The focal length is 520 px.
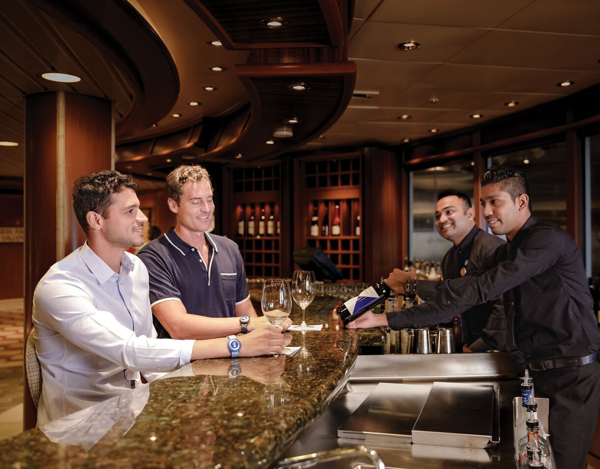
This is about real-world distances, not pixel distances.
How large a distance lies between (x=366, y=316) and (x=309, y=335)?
33 cm

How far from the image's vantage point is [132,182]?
216 centimetres

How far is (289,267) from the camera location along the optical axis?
29.1 ft

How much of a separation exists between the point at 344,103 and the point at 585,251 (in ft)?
10.3

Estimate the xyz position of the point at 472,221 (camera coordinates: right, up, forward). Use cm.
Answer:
(113, 9, 340)

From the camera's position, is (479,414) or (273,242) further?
(273,242)

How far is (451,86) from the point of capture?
4.91 m

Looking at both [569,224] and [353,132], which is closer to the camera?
[569,224]

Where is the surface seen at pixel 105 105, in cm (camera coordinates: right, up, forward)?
(-170, 113, 457)

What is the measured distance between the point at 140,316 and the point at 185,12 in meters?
2.21

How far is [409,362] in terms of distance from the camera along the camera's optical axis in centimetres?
218

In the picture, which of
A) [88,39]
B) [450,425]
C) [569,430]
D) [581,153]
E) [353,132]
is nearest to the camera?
[450,425]

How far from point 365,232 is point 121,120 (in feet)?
13.8

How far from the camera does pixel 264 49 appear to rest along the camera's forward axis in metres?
3.32

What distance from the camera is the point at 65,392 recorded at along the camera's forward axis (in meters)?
1.82

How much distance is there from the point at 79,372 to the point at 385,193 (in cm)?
680

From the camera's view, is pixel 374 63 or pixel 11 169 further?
pixel 11 169

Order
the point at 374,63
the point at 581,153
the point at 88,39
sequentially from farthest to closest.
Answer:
the point at 581,153, the point at 374,63, the point at 88,39

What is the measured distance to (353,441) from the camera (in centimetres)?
161

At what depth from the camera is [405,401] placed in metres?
1.94

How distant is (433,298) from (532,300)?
0.44 meters

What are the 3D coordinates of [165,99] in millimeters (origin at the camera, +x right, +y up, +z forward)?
(-1191, 1193, 4605)

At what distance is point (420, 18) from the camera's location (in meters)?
3.37
